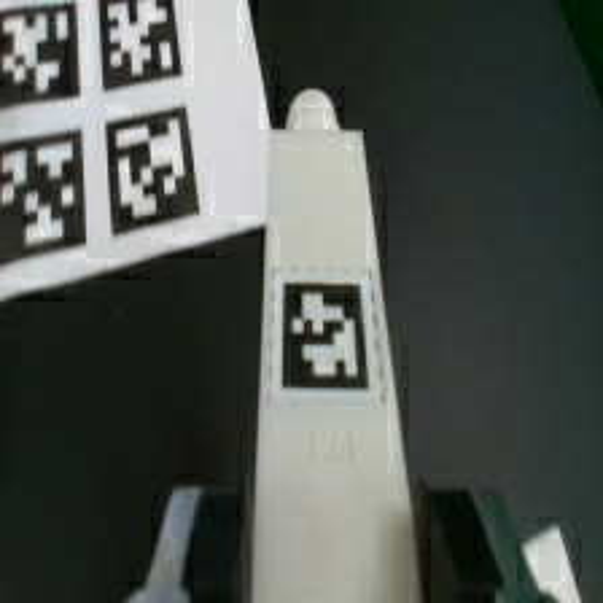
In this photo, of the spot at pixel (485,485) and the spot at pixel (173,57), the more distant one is the spot at pixel (173,57).
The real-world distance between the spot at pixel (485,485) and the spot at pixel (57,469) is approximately 21.4 centimeters.
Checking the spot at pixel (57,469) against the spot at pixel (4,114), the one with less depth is the spot at pixel (57,469).
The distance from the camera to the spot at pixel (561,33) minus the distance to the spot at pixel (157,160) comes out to 8.6 centimeters.
